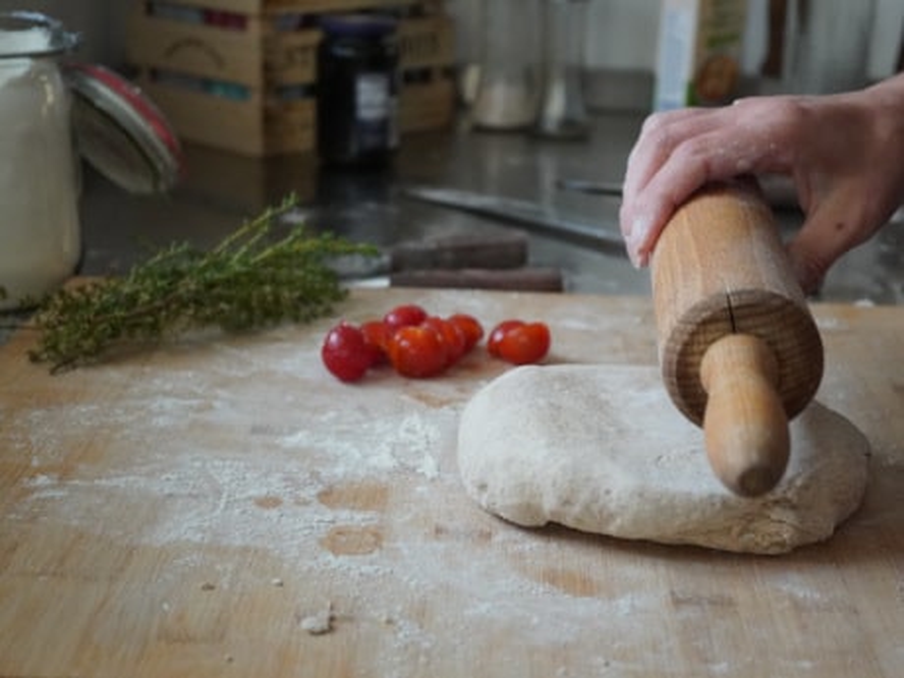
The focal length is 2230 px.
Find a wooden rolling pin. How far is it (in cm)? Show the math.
Location: (734, 333)
Opposite edges: (710, 187), (761, 494)
Size in the image = √((761 − 710)² + (494 − 187)²) = 311 px
True size ≈ 14.6 cm
Distance from the camera = focal length × true size / size in the image = 2230 × 14.6 / 311 = 104.7 cm
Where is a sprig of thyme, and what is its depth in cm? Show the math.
Location: (195, 293)
Opposite edges: (30, 352), (372, 250)
Size in the image = √((372 − 30)² + (352 − 250)²) = 357 px
True size ≈ 21.1 cm
Distance from the camera = focal length × true size / size in the image = 2230 × 21.1 / 357 = 131.8 cm
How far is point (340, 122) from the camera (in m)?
1.79
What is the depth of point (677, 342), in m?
1.05
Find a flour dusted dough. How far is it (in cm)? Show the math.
Location: (643, 464)
Opposite edges: (458, 433), (859, 500)
Size in the image = √((859 − 458)² + (500 − 433)²) = 407 px
True size ≈ 20.1 cm
Distance from the camera = focal length × true size / size in the image = 2230 × 20.1 / 407 = 110.1 cm
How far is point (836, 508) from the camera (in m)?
1.10
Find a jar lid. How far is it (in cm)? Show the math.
Location: (122, 130)
Opposite edges: (67, 63), (168, 189)
Size in the image = √((168 − 67)² + (189 − 63)²) = 161 px
True size ≈ 10.2 cm
Distance from the camera = focal length × true size / size in the image = 2230 × 10.2 / 161 = 141.3 cm
